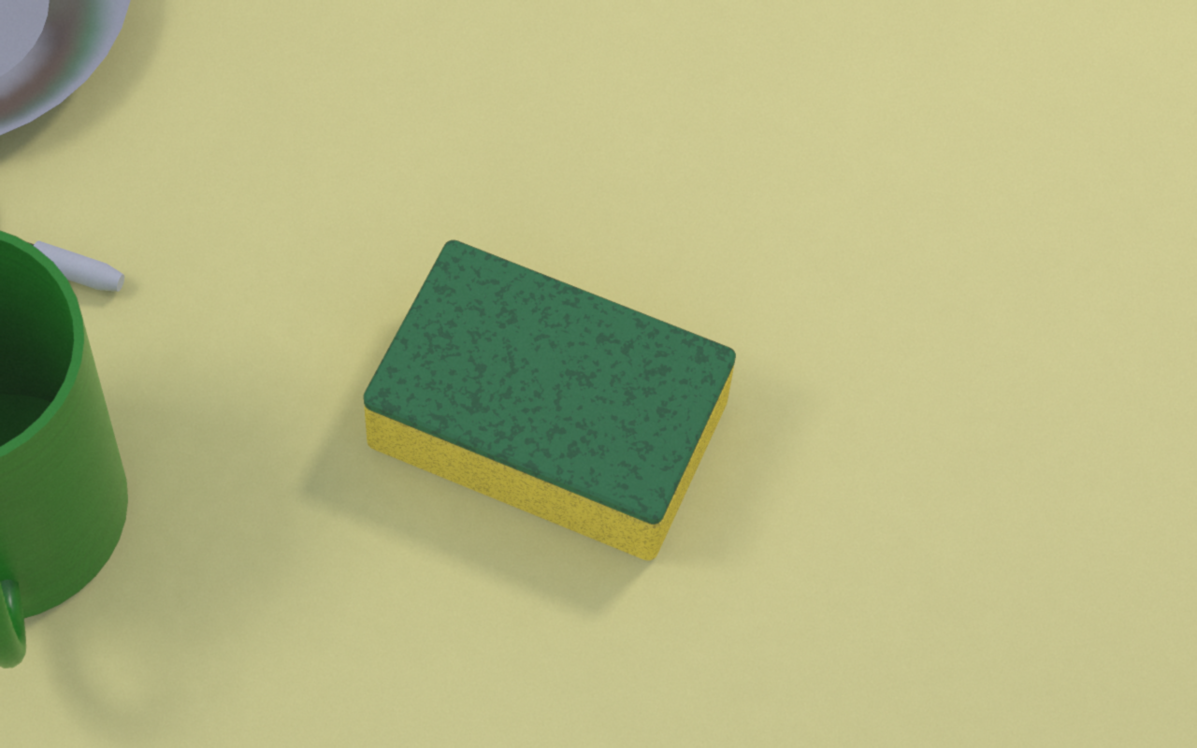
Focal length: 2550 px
straight-line distance the surface at (252, 348) to the surface at (504, 395): 10.0 cm
range the sponge at (549, 398) to the surface at (298, 696): 12.6 cm
the surface at (59, 344) distance from lens: 81.4 cm
